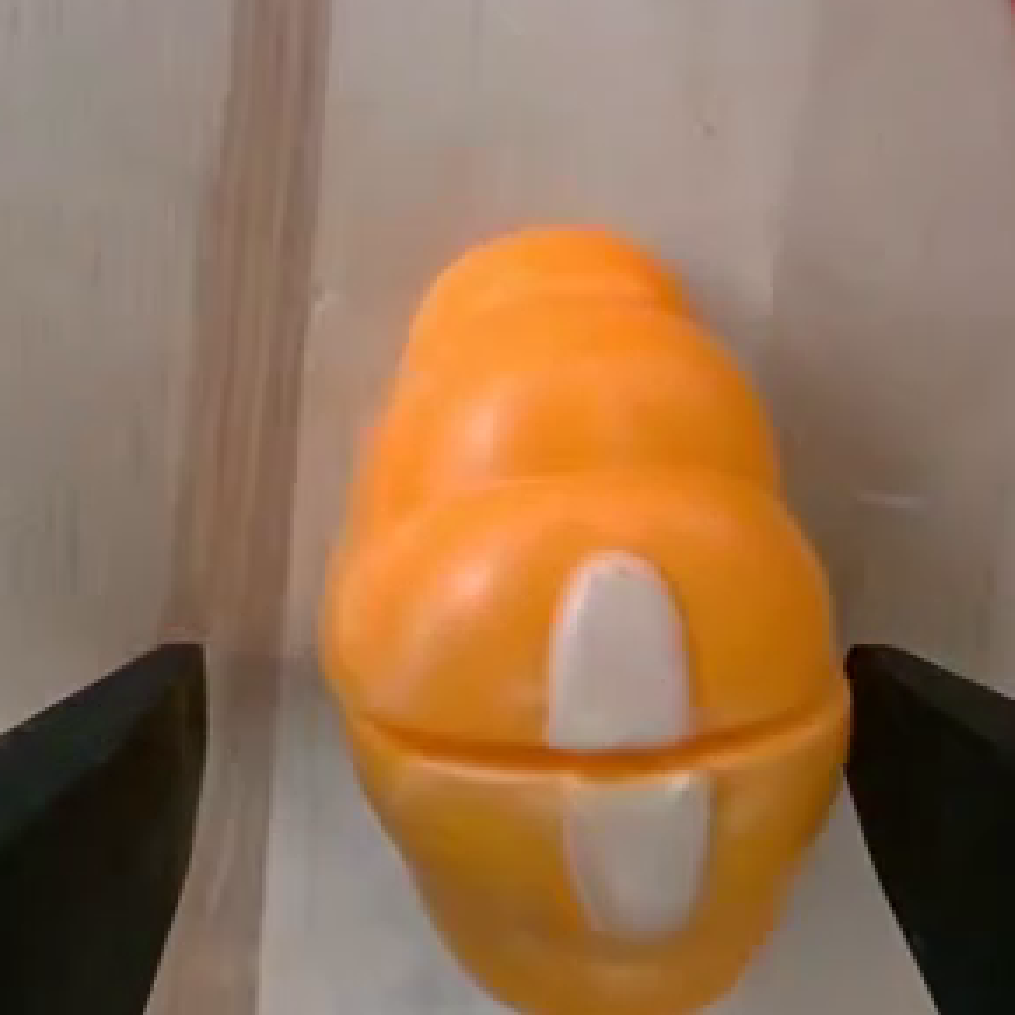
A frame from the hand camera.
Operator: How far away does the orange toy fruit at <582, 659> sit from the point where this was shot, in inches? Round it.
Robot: About 3 in.
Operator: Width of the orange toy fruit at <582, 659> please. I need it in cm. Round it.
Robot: About 4 cm.
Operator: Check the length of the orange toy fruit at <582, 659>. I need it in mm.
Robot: About 64 mm.
